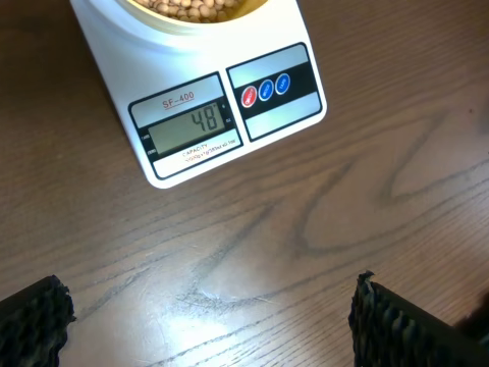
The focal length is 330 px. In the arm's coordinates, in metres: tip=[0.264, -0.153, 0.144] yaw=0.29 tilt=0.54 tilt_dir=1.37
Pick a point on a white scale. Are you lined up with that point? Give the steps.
White scale: pixel (216, 91)
Spot straight below the gripper: (154, 232)
Offset right in the image ≈ 0.039 m
Offset up in the image ≈ 0.100 m
Image right, in the arm's axes = (cos(yaw), sin(yaw)) = (cos(0.29), sin(0.29)) = (0.958, 0.286)
Image up, in the arm's axes = (-sin(yaw), cos(yaw)) = (-0.286, 0.958)
Move = offset right × image right + offset up × image up = 0.039 × (0.958, 0.286) + 0.100 × (-0.286, 0.958) = (0.009, 0.107) m
Goal = tip + move = (0.264, -0.153) + (0.009, 0.107) = (0.273, -0.046) m
Distance to move = √(0.009² + 0.107²) = 0.107 m
Lined up (within 0.02 m)? 0.107 ≥ 0.02, so no
